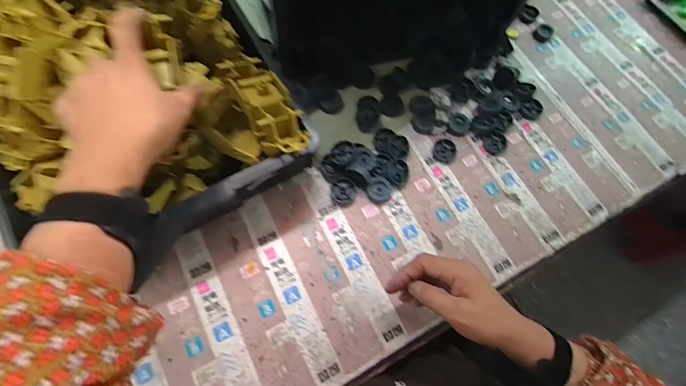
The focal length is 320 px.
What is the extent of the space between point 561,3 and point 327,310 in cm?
73.5

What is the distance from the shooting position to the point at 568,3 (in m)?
0.62

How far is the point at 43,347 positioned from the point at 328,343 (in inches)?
11.68

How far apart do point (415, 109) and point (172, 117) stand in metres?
0.38

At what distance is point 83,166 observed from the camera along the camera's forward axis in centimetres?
22.2

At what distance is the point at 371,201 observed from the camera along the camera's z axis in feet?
1.57

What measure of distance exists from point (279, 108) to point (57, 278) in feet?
0.89

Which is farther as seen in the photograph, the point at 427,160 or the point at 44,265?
the point at 427,160

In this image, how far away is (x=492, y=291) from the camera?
0.33 meters

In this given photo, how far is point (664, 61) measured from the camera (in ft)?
1.78

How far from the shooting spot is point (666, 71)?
1.741 feet

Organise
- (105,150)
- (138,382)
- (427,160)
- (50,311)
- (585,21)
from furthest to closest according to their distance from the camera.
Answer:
(585,21) > (427,160) > (138,382) > (105,150) > (50,311)

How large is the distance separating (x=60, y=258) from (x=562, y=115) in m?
0.67

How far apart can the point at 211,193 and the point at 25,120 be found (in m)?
0.20

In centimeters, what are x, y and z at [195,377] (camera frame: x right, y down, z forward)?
(-17.7, 22.3, 38.3)

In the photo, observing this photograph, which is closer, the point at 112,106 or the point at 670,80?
the point at 112,106

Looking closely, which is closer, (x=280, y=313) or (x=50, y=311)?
(x=50, y=311)

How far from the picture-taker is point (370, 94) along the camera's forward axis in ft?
1.75

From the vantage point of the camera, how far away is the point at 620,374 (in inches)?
12.23

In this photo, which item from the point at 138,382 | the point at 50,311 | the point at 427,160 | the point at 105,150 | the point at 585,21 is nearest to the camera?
the point at 50,311

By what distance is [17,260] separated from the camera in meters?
0.19

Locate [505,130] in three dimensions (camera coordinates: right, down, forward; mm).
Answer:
(269, -104, 525)

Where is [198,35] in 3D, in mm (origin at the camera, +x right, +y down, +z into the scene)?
(-172, -187, 377)
